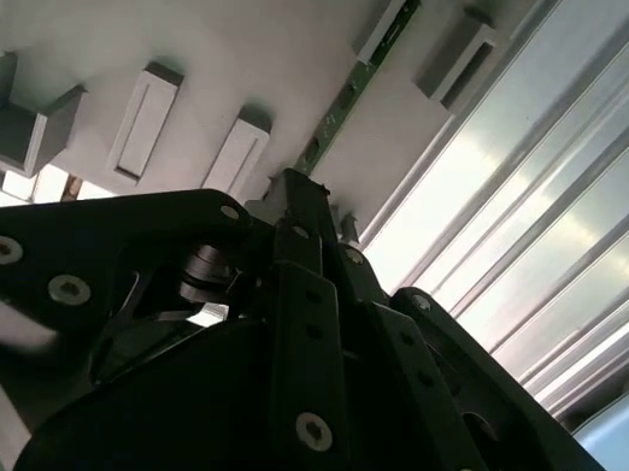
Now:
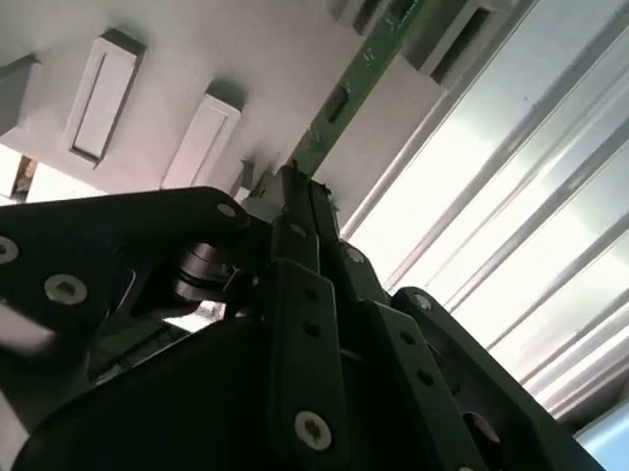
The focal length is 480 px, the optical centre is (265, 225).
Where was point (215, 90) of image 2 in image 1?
[245, 115]
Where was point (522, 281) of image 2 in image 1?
[527, 282]
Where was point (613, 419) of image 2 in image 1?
[615, 411]
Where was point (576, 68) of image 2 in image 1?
[573, 89]
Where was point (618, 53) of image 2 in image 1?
[611, 76]
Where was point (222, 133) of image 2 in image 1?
[252, 153]
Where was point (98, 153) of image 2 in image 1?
[139, 172]
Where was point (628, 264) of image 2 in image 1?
out of view
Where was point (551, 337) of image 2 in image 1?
[555, 335]
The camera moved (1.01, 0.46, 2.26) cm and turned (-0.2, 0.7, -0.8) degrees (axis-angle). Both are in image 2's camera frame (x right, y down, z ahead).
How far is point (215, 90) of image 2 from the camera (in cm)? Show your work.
Same point in image 1: (245, 115)
Lens distortion: small
Corrected for the turn = (245, 115) rotated by (0.2, -0.7, 0.8) degrees = (241, 113)
Parallax in x = 241 − 215 = 26 px
Pixels from centre = 241 − 265 = -24 px
Depth = (focal length × move right − pixels from centre × move ahead) ÷ parallax = (480 × 1.01 − (-24) × 2.26) ÷ 26 = (484.8 − (-54.24)) ÷ 26 = 539.04 ÷ 26 = 20.7 cm
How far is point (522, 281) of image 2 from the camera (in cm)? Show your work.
Same point in image 1: (527, 282)
Lens distortion: small
Corrected for the turn = (527, 282) rotated by (0.2, -0.7, 0.8) degrees = (519, 284)
Parallax in x = 519 − 522 = -3 px, too small to triangulate
Depth ≈ 26.3 cm
